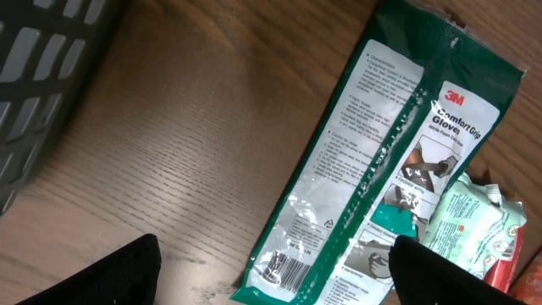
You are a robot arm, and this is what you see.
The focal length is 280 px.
1. Calculate the end-effector-frame translation, excluding approach, that aligns the gripper with the printed barcode at x=286, y=271.
right by 0.013 m and down by 0.136 m
2. How far ahead along the tool axis is the printed barcode at x=286, y=271 from the TCP?
0.107 m
